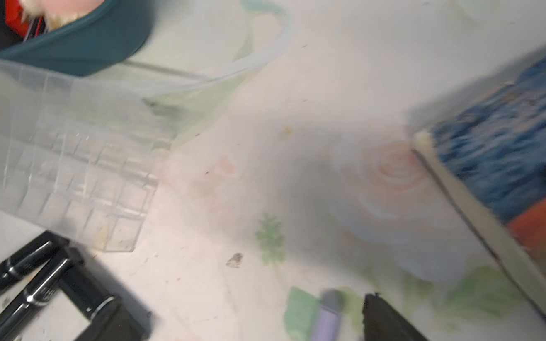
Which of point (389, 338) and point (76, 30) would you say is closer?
point (389, 338)

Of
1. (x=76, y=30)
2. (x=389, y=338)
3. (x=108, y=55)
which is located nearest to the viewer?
(x=389, y=338)

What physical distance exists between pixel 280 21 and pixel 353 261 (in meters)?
0.214

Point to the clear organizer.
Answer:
[61, 160]

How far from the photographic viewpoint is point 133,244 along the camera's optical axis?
8.71 inches

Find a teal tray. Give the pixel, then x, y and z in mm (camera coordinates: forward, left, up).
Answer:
[95, 40], at (222, 157, 107)

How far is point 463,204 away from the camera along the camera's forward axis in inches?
8.41

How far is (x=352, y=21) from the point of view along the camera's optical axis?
0.888 ft

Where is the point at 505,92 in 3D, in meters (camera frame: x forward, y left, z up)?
(0.230, -0.172, 0.056)

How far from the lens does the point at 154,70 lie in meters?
0.264

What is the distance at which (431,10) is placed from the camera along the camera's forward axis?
27.0cm

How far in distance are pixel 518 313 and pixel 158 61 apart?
0.335 meters

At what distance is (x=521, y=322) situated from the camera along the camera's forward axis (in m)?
0.203

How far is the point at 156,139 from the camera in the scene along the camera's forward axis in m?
0.243

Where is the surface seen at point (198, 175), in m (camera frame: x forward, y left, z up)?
(0.235, 0.065, -0.004)

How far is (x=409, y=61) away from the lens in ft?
0.843

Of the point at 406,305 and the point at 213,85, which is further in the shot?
the point at 213,85

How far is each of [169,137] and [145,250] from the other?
9.3 cm

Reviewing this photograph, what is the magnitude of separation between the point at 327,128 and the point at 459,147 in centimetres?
9.1
